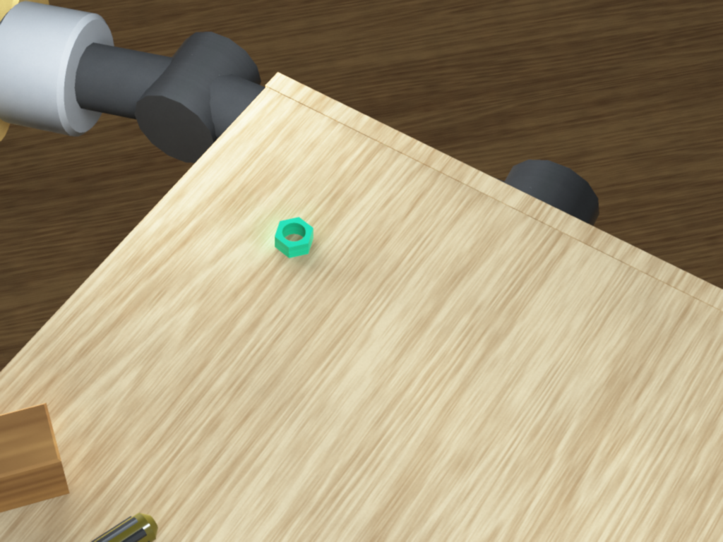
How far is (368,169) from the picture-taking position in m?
0.59

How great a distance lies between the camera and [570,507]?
0.51 m

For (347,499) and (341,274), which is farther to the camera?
(341,274)

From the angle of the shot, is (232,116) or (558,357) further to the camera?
(232,116)

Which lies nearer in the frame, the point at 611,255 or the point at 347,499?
the point at 347,499

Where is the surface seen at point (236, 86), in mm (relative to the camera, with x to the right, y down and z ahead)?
(-71, -105, 878)

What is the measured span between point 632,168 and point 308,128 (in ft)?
6.77

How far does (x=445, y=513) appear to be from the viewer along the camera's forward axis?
1.660ft

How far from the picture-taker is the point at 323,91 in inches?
106.13

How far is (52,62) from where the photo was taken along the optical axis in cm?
88.8

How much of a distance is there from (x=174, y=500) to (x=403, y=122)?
2181 millimetres

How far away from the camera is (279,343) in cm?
54.4

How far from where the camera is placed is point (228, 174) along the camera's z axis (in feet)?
1.94

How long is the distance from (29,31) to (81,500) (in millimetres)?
457

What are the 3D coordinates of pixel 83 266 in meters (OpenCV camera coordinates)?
(-0.443, -0.007, 2.455)

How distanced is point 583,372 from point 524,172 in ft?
0.89

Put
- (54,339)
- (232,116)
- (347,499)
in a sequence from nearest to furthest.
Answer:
(347,499) → (54,339) → (232,116)

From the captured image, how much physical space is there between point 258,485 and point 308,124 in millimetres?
161

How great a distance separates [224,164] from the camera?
593mm

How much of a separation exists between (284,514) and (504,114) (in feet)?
7.27

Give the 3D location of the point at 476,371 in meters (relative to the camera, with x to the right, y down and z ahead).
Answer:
(0.040, 0.035, 0.539)

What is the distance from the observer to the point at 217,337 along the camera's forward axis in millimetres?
545

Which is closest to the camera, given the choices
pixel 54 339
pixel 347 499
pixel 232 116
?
pixel 347 499
